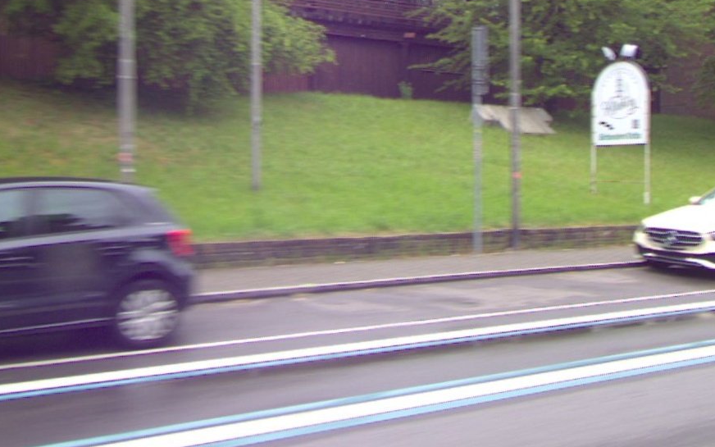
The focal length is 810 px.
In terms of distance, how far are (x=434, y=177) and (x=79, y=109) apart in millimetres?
8330

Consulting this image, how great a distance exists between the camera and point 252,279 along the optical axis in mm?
10017

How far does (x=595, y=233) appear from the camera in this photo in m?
15.8

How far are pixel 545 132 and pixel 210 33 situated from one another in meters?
12.9

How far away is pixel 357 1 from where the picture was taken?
115 feet

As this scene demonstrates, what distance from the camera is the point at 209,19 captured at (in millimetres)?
19882

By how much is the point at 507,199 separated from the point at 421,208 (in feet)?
5.07

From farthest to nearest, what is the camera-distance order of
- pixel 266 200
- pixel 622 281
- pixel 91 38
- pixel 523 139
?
pixel 523 139 > pixel 91 38 > pixel 266 200 > pixel 622 281

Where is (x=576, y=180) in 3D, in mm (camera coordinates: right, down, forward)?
(5418, -1076, 20544)

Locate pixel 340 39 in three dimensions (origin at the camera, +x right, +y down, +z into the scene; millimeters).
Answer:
(-762, -7772, 35055)

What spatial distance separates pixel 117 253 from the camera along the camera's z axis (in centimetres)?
697

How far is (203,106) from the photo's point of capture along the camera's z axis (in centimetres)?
2205

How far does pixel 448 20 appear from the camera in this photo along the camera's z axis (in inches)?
1251

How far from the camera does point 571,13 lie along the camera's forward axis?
2910 cm

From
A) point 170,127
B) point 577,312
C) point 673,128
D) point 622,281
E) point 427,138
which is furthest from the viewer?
point 673,128

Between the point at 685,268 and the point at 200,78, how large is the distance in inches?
608

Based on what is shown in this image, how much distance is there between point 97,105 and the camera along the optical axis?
1912 centimetres

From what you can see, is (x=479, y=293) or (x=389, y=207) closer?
(x=479, y=293)

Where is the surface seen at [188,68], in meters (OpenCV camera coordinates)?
(-4.34, -3.83, 20.27)

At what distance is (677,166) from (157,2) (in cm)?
1661

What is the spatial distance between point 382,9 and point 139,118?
18887 mm

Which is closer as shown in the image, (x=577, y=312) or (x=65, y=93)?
(x=577, y=312)

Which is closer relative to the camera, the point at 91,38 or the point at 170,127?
the point at 91,38
